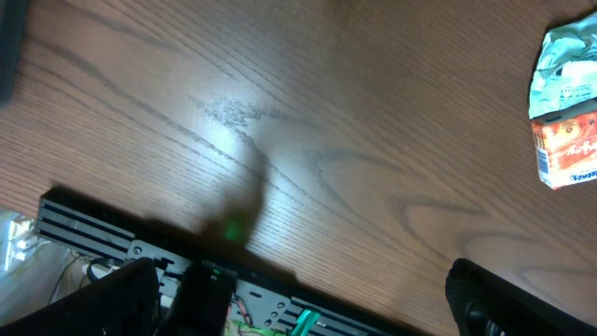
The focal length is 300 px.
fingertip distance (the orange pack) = 308 mm
